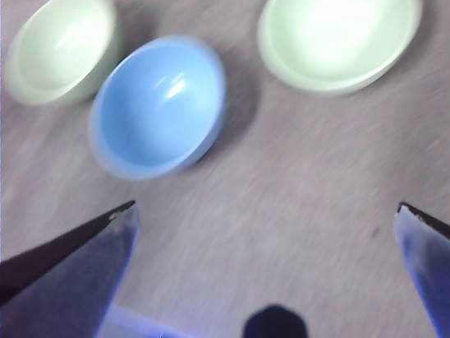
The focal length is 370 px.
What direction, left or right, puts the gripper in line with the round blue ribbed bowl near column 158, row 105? left
